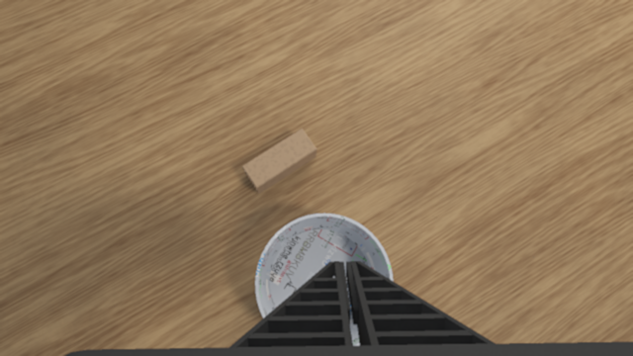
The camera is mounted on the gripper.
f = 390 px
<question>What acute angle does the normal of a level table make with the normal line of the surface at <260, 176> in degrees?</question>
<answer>1°</answer>
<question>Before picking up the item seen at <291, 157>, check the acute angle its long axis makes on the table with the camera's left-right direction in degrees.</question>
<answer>35°</answer>
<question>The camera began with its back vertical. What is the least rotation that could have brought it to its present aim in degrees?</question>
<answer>77°</answer>
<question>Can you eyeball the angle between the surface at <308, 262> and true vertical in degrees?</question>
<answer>90°</answer>
